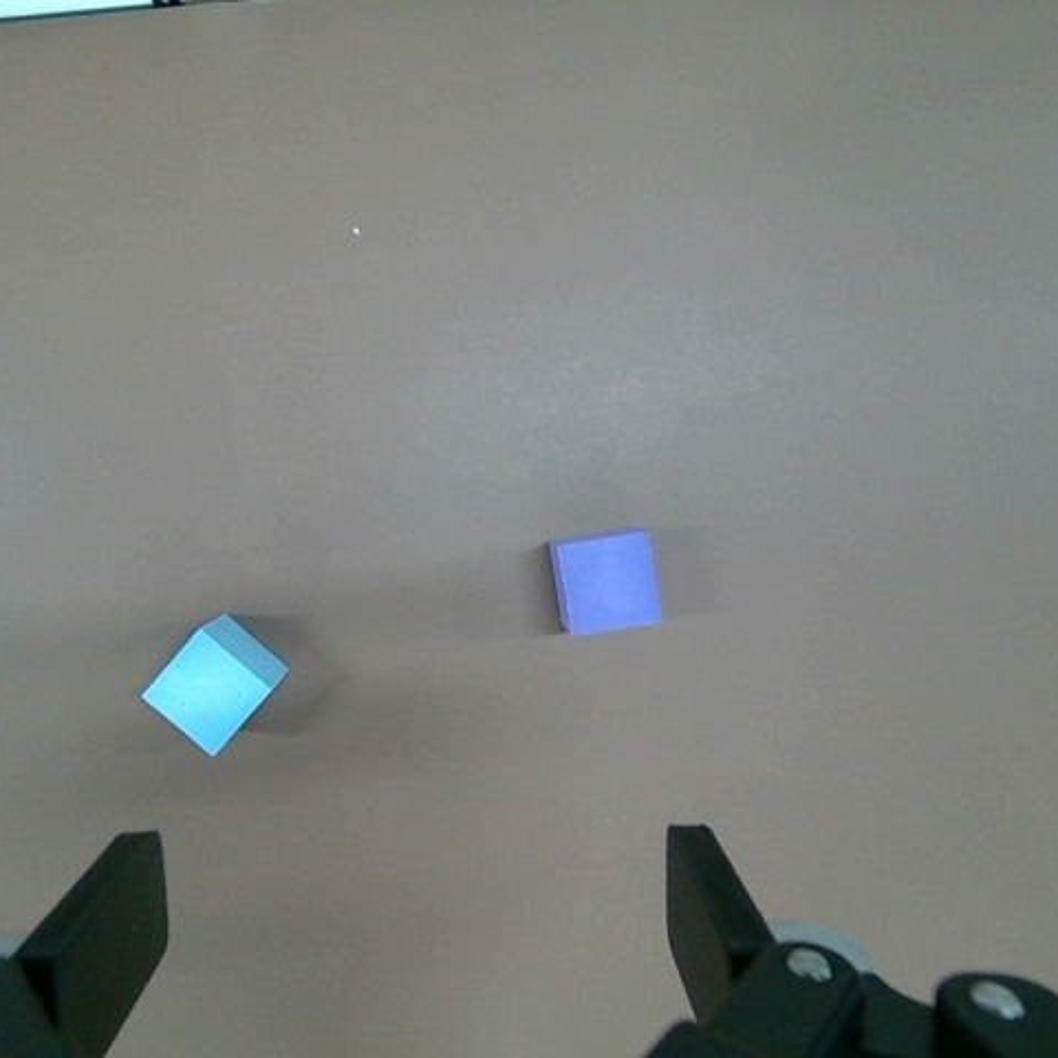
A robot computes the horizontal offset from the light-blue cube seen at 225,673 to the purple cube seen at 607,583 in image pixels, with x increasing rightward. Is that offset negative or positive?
positive

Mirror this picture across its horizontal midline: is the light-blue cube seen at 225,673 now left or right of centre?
left

